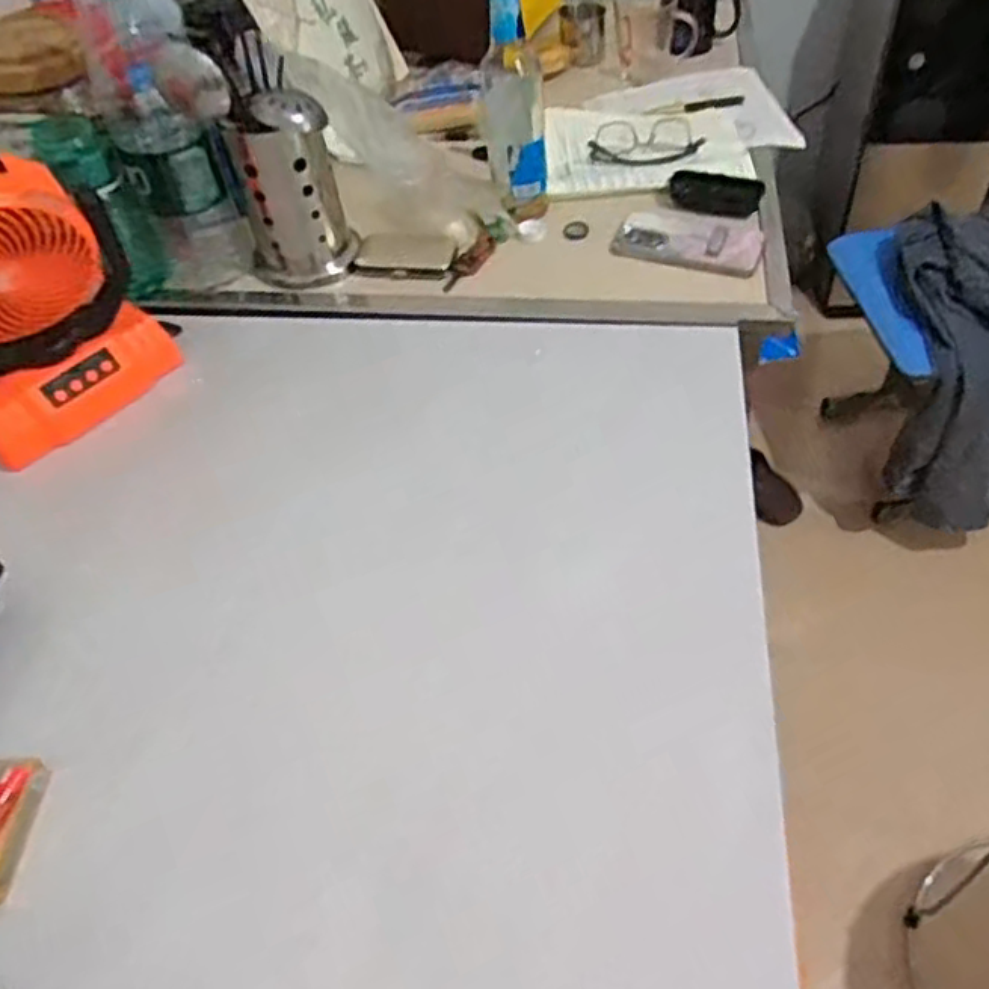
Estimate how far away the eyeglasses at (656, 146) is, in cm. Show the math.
Edge pixels: (586, 145), (706, 139)
True span ≈ 15.0 cm
Apparent span = √((706 - 586)² + (145 - 139)²) = 120 px
Focal length ≈ 880 px
Depth = focal length × true span / apparent span = 880 × 15.0 / 120 = 110.0 cm
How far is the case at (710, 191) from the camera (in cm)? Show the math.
Edge pixels: (666, 188), (761, 202)
True span ≈ 11.3 cm
Apparent span = √((761 - 666)² + (202 - 188)²) = 96 px
Depth = focal length × true span / apparent span = 880 × 11.3 / 96 = 103.6 cm
